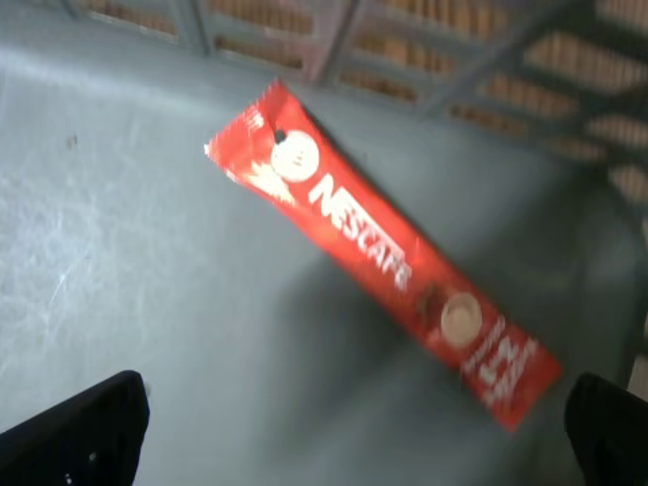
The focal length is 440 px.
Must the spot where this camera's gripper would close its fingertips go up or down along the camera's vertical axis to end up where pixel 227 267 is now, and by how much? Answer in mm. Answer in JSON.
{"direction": "up", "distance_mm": 25}

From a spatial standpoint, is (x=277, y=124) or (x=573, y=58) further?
(x=277, y=124)

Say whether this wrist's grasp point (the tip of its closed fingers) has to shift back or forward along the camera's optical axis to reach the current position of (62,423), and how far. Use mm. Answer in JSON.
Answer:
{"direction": "back", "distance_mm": 19}

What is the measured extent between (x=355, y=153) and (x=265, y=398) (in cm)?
9.5

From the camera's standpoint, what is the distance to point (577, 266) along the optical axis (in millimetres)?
170

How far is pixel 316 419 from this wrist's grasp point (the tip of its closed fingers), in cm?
7.7

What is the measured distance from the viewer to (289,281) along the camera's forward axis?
0.522ft

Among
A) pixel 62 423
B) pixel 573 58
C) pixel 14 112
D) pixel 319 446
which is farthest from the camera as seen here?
pixel 319 446

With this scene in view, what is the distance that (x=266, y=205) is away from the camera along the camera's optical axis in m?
0.15

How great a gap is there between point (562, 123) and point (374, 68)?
7.0 cm

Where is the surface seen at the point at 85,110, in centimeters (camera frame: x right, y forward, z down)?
(-7.7, 14.6, -4.3)

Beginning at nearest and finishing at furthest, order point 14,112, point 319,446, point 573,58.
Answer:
point 573,58
point 14,112
point 319,446

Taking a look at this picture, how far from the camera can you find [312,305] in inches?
6.33

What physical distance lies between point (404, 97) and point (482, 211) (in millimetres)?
52

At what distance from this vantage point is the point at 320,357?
16.3 cm

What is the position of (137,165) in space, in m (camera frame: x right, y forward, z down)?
(-0.062, 0.149, -0.026)

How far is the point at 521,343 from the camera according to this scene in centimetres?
16.6

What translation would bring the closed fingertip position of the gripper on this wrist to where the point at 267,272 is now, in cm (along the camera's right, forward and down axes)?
(-2.5, 6.3, -2.3)

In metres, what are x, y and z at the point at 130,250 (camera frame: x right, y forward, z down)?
(-0.065, 0.152, 0.003)

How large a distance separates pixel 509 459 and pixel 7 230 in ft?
0.66

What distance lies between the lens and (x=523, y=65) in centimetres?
12.4

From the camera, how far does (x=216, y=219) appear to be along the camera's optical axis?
0.505ft

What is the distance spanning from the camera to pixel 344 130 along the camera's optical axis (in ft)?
0.51

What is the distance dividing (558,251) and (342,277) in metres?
0.09

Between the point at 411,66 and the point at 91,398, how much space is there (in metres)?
0.12

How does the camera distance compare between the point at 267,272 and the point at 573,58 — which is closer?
the point at 573,58
